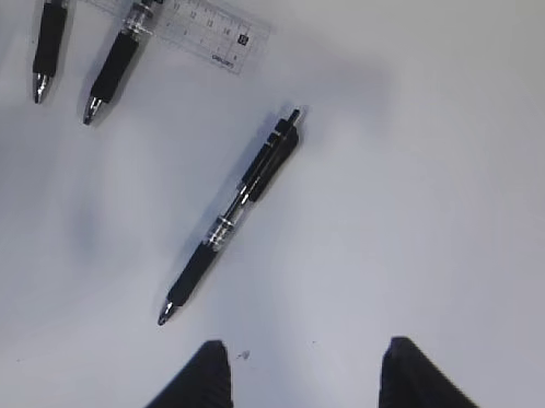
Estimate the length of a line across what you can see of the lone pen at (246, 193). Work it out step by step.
True span: about 14.8 cm
Endpoints: (159, 324), (301, 111)
Apparent span = sqrt((301 - 159)^2 + (324 - 111)^2) = 256 px
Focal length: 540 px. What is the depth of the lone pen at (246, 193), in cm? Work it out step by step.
Distance from the camera = focal length * true span / apparent span = 540 * 14.8 / 256 = 31.2 cm
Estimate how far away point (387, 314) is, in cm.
32.2
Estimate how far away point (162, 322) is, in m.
0.314
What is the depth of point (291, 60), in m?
0.308
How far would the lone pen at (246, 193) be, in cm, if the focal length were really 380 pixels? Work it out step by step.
Distance from the camera = focal length * true span / apparent span = 380 * 14.8 / 256 = 22.0 cm
